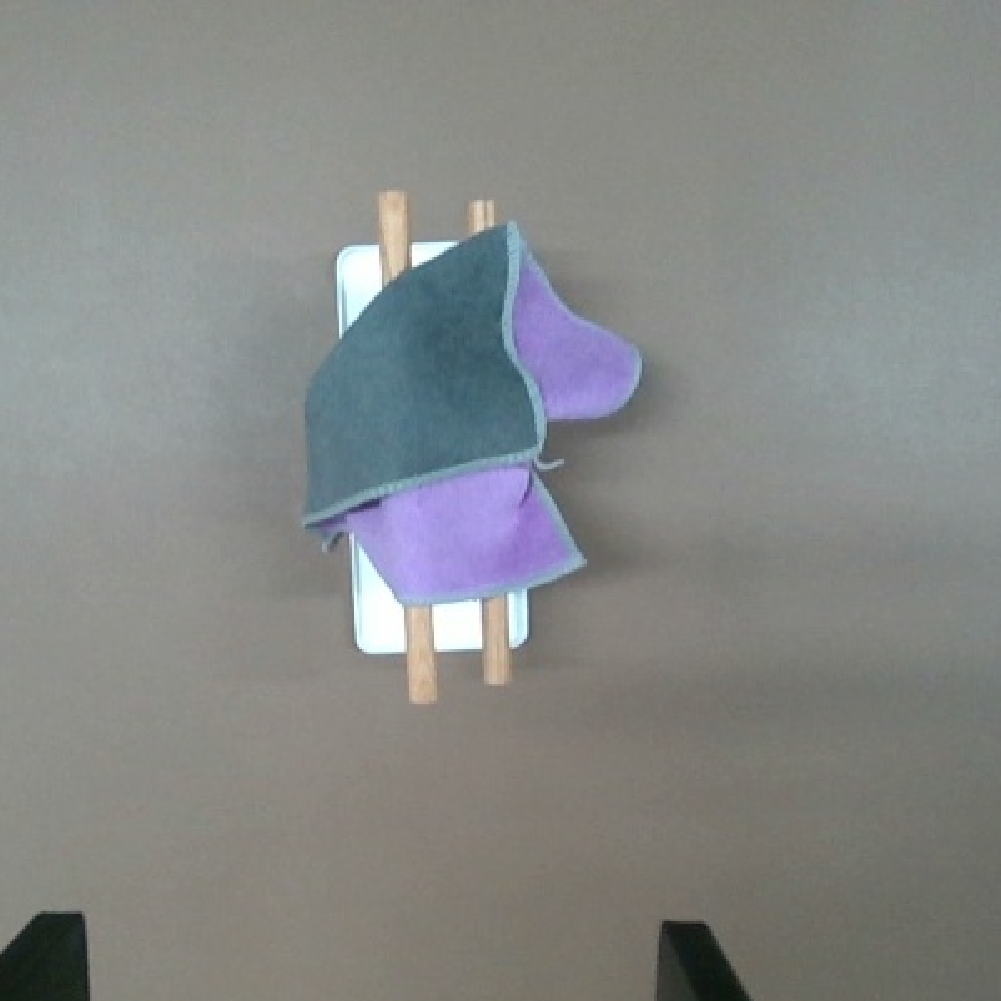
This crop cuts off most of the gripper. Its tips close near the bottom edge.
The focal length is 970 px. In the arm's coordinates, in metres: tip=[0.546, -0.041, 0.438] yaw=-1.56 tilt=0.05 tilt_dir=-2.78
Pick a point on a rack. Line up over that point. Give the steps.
Rack: at (368, 615)
Going straight down, the gripper lands at: (406, 650)
Error right in the image ≈ -0.026 m
Error up in the image ≈ 0.003 m
Image right, in the arm's axes = (cos(yaw), sin(yaw)) = (cos(-1.56), sin(-1.56)) = (0.011, -1.000)
Image up, in the arm's axes = (-sin(yaw), cos(yaw)) = (1.000, 0.011)
Move = error right · image right + error up · image up = -0.026 · (0.011, -1.000) + 0.003 · (1.000, 0.011) = (0.003, 0.026) m
Goal = tip + move = (0.546, -0.041) + (0.003, 0.026) = (0.549, -0.015) m
Distance to move = √(0.003² + 0.026²) = 0.026 m
Already lined up (within 0.02 m)? 0.026 ≥ 0.02, so no
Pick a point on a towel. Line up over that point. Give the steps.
Towel: at (445, 413)
Going straight down, the gripper lands at: (406, 650)
Error right in the image ≈ 0.020 m
Error up in the image ≈ 0.115 m
Image right, in the arm's axes = (cos(yaw), sin(yaw)) = (cos(-1.56), sin(-1.56)) = (0.011, -1.000)
Image up, in the arm's axes = (-sin(yaw), cos(yaw)) = (1.000, 0.011)
Move = error right · image right + error up · image up = 0.020 · (0.011, -1.000) + 0.115 · (1.000, 0.011) = (0.115, -0.019) m
Goal = tip + move = (0.546, -0.041) + (0.115, -0.019) = (0.661, -0.060) m
Distance to move = √(0.115² + (-0.019)²) = 0.117 m
Already lined up (within 0.02 m)? 0.117 ≥ 0.02, so no
